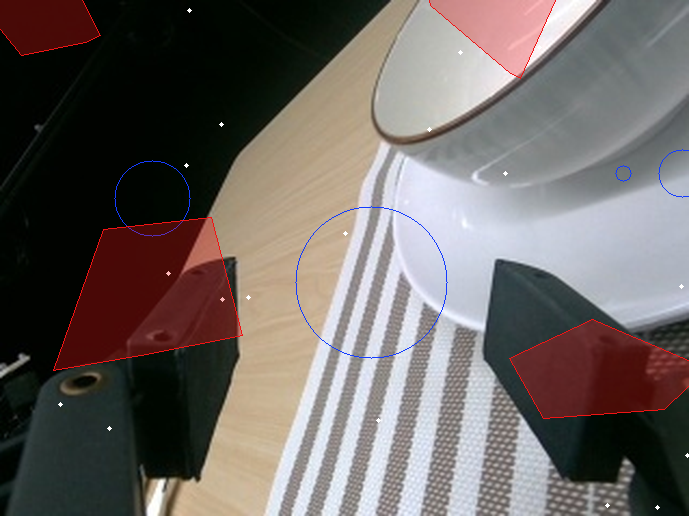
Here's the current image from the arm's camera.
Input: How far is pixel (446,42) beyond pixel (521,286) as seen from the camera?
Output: around 10.5 cm
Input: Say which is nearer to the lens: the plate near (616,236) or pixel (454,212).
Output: the plate near (616,236)
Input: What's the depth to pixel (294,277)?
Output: around 35.4 cm
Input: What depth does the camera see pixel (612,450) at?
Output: around 7.2 cm
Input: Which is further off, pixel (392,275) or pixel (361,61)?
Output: pixel (361,61)
